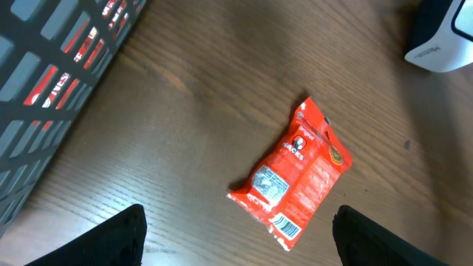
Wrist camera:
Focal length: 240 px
How far is the red packet beyond where the jaws currently end, along the gripper axis?
(a) 5.9 centimeters (b) 12.1 centimeters (c) 17.2 centimeters (d) 8.5 centimeters
Answer: c
Does the red packet appear on the right-hand side relative to the gripper?
(a) Yes (b) No
Answer: a
